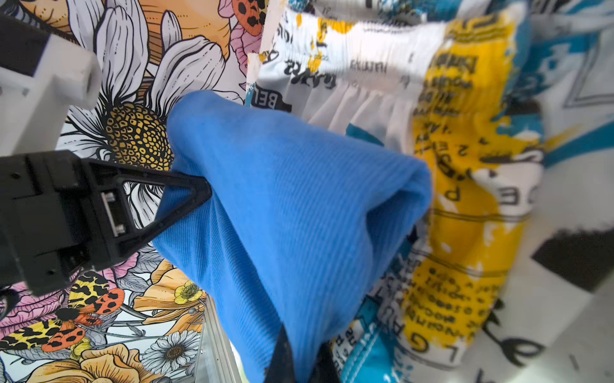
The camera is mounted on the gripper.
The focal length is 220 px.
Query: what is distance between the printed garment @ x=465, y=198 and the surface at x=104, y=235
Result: 8.2 inches
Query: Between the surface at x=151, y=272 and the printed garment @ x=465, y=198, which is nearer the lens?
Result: the printed garment @ x=465, y=198
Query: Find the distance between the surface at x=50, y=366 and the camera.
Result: 14.8 inches
